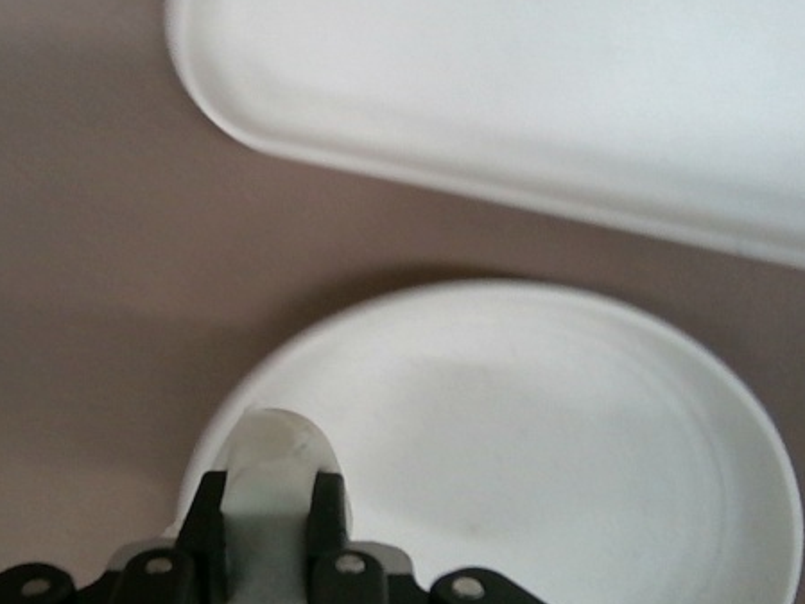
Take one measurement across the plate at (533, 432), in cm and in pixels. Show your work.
True size ≈ 18.6 cm
Edge pixels: (271, 355), (800, 554)
Size in the image = sqrt((800 - 271)^2 + (554 - 355)^2) = 565 px
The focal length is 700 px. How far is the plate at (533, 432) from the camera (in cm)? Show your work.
Depth = focal length * true size / size in the image = 700 * 18.6 / 565 = 23.0 cm
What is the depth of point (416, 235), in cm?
22.0
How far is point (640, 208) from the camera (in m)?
0.210
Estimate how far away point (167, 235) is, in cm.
22.5
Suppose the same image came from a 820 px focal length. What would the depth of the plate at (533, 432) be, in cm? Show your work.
Depth = focal length * true size / size in the image = 820 * 18.6 / 565 = 27.0 cm
